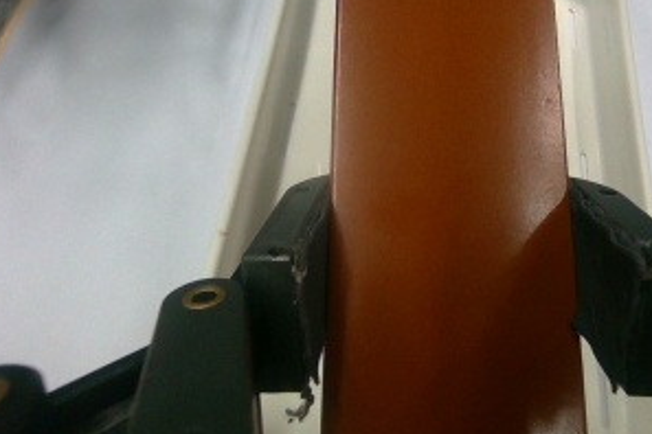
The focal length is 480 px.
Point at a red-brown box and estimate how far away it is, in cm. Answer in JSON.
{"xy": [446, 150], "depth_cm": 8.5}
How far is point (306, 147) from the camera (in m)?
0.254
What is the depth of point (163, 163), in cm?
24.0
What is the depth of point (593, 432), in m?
0.222
